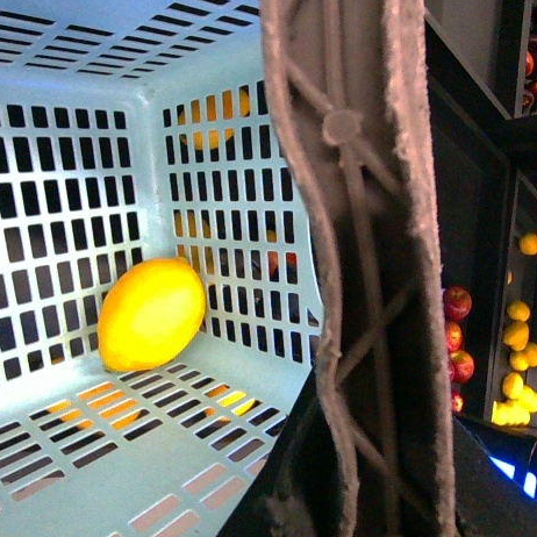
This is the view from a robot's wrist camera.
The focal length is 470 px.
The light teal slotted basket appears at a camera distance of 290 mm.
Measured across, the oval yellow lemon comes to 70 mm.
